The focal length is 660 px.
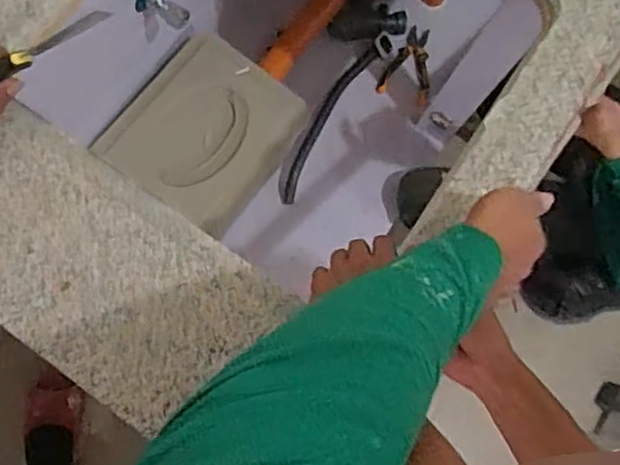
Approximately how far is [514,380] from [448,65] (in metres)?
0.936

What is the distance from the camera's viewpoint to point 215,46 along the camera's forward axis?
3.722 ft

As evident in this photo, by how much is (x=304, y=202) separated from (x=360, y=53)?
35.6 cm

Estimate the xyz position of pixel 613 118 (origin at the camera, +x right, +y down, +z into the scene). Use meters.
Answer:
(0.387, -0.149, 0.895)

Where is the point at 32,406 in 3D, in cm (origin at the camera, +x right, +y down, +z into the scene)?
(-58.6, 36.7, 133.9)

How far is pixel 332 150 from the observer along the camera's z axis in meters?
1.408

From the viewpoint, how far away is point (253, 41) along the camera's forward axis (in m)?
1.220

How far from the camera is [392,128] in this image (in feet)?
4.647

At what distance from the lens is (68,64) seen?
0.763 m

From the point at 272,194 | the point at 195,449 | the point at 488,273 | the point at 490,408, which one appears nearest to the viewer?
the point at 195,449

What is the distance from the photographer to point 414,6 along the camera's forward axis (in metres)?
1.459

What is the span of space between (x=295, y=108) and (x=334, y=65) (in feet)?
1.025

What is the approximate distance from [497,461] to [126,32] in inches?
28.90

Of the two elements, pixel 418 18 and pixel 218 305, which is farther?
pixel 418 18

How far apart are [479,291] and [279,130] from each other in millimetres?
731

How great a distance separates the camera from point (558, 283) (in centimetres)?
120.5

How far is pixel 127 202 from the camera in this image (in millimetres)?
606

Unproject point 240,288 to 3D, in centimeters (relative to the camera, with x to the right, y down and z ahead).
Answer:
(-6.5, 5.1, 60.7)

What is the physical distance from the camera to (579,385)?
4.879 feet

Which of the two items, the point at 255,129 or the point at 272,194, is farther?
the point at 272,194

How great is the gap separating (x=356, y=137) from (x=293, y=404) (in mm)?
1146

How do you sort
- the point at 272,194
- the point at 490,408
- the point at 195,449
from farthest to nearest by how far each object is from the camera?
1. the point at 272,194
2. the point at 490,408
3. the point at 195,449
